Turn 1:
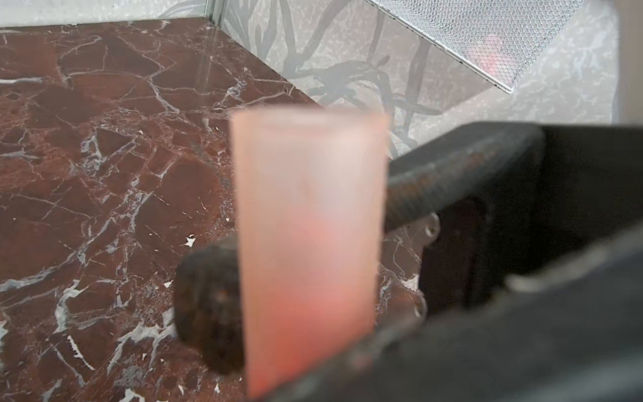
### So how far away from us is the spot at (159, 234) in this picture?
33.2 centimetres

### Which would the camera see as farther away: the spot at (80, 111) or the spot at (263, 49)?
The spot at (263, 49)

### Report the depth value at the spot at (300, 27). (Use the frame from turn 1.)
70.6 centimetres

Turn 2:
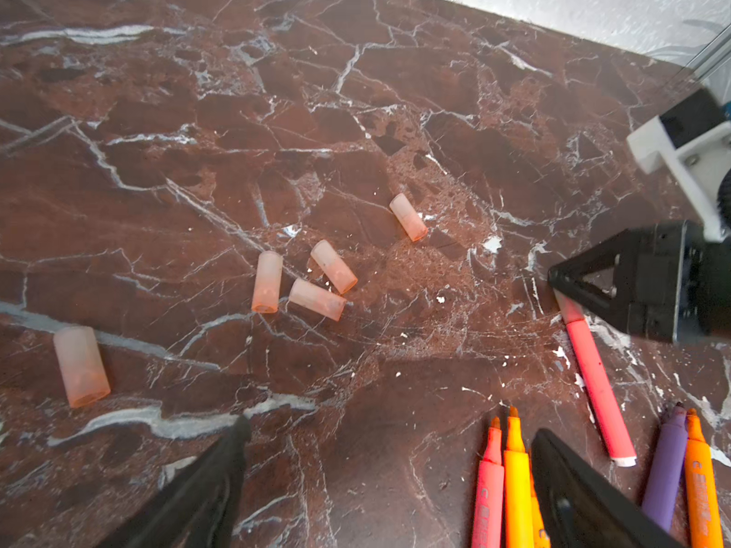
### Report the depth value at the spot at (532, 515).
18.0 centimetres

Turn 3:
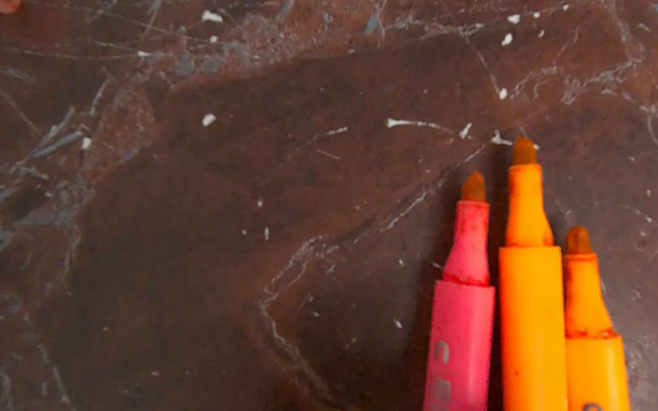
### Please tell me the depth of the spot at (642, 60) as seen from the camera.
11.4 centimetres

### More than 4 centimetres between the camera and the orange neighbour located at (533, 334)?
Yep

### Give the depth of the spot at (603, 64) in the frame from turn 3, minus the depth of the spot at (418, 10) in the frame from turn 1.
-42.8 centimetres

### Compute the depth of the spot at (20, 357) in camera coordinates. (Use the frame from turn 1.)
22.6 centimetres

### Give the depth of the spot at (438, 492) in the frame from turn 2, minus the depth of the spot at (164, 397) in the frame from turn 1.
-6.2 centimetres

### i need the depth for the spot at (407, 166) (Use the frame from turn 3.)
11.3 centimetres

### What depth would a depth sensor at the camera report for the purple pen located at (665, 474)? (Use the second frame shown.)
20.5 centimetres

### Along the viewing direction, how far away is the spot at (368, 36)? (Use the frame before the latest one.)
35.2 centimetres

